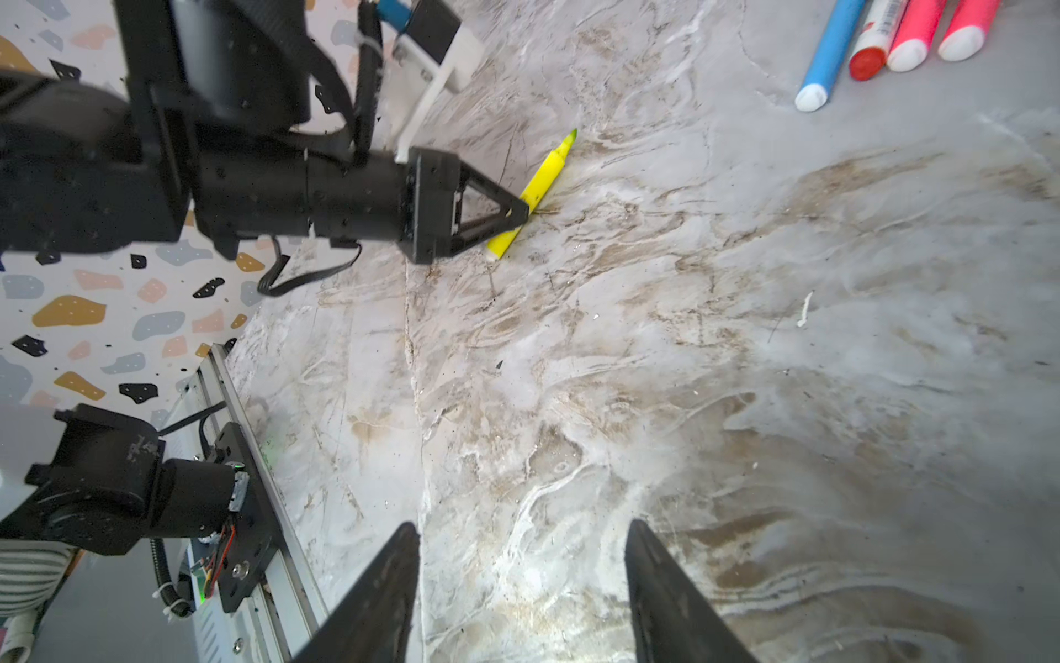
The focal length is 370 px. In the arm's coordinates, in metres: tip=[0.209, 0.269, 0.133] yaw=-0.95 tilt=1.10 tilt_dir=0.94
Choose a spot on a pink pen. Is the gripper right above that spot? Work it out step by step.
Pink pen: at (958, 47)
Spot straight below the gripper: (646, 551)
Error right in the image: about 0.199 m
Error up in the image: about 0.202 m
Image right, in the arm's axes = (cos(yaw), sin(yaw)) = (cos(-0.95), sin(-0.95)) = (0.582, -0.813)
Image up, in the arm's axes = (-sin(yaw), cos(yaw)) = (0.813, 0.582)
Move = error right * image right + error up * image up = 0.199 * (0.582, -0.813) + 0.202 * (0.813, 0.582) = (0.280, -0.044) m
New position = tip + move = (0.209, 0.269) + (0.280, -0.044) = (0.489, 0.225) m
Distance to move = sqrt(0.280^2 + (-0.044)^2) = 0.283 m
Lined up (within 0.02 m)? 0.283 >= 0.02, so no
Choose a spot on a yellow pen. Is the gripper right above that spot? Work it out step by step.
Yellow pen: at (550, 169)
Spot straight below the gripper: (646, 551)
Error right in the image: about -0.026 m
Error up in the image: about 0.261 m
Image right, in the arm's axes = (cos(yaw), sin(yaw)) = (cos(-0.95), sin(-0.95)) = (0.582, -0.813)
Image up, in the arm's axes = (-sin(yaw), cos(yaw)) = (0.813, 0.582)
Move = error right * image right + error up * image up = -0.026 * (0.582, -0.813) + 0.261 * (0.813, 0.582) = (0.197, 0.173) m
New position = tip + move = (0.209, 0.269) + (0.197, 0.173) = (0.406, 0.442) m
Distance to move = sqrt(0.197^2 + 0.173^2) = 0.262 m
Lined up (within 0.02 m)? 0.262 >= 0.02, so no
